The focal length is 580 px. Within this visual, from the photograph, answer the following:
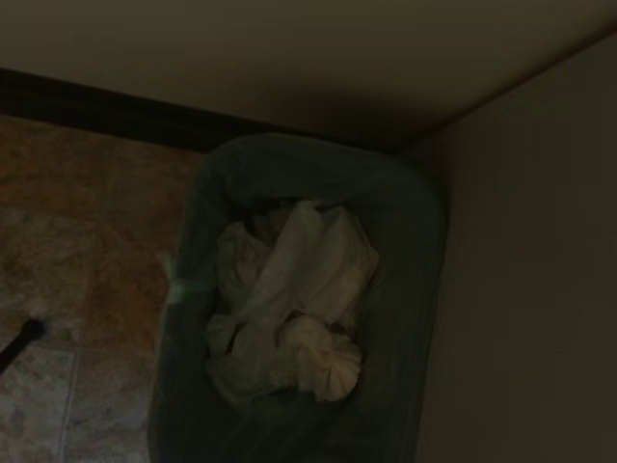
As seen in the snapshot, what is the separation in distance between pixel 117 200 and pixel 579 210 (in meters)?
0.754

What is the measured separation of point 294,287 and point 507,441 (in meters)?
0.389

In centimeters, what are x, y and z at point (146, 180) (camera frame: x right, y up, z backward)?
(-28.0, 8.9, -95.0)

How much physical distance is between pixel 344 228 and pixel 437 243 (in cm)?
18.8

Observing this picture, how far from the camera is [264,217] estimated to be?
2.676 ft

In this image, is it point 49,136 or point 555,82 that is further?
point 49,136

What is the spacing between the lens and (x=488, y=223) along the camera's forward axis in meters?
0.503

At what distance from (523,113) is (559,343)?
190 mm

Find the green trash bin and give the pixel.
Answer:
[424, 280]

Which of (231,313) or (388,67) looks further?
(231,313)

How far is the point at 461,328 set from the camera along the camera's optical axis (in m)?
0.527

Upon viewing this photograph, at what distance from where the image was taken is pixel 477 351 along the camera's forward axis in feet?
1.606

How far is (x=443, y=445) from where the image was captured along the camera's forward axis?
1.740 ft

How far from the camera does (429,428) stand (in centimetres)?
56.3

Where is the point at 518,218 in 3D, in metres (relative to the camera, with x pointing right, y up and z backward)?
(0.157, 0.013, -0.452)

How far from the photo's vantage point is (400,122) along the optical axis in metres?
0.703

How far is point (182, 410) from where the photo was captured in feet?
2.037

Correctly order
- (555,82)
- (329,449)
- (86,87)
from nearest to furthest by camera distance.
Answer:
(555,82) → (329,449) → (86,87)

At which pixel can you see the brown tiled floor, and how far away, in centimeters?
[67,232], 93.3 centimeters
